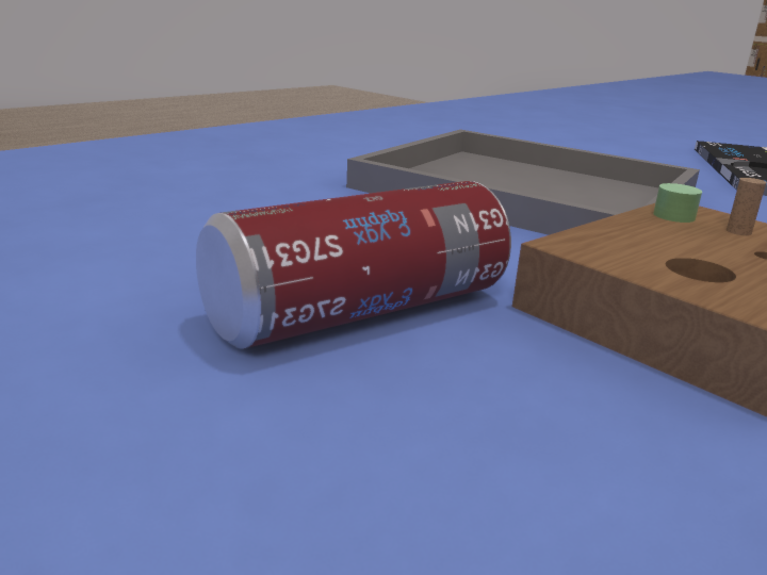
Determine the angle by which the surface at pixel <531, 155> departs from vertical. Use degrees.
0°.
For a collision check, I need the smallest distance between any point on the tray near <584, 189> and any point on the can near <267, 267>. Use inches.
3.8 inches.
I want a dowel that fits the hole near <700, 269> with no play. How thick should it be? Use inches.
1.1 inches.
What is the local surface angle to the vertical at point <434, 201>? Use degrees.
66°.
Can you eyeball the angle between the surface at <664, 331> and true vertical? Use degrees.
0°.
